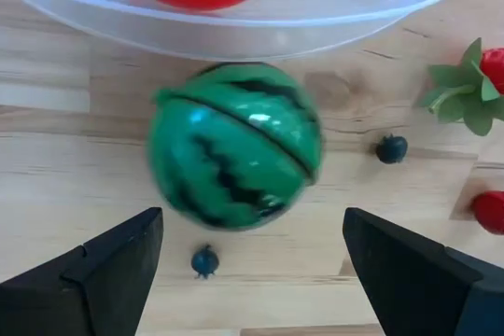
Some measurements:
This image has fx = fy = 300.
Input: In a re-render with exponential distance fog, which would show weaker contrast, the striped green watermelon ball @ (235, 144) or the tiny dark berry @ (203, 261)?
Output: the tiny dark berry
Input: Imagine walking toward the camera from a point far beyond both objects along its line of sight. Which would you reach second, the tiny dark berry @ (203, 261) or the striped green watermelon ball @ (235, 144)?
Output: the striped green watermelon ball
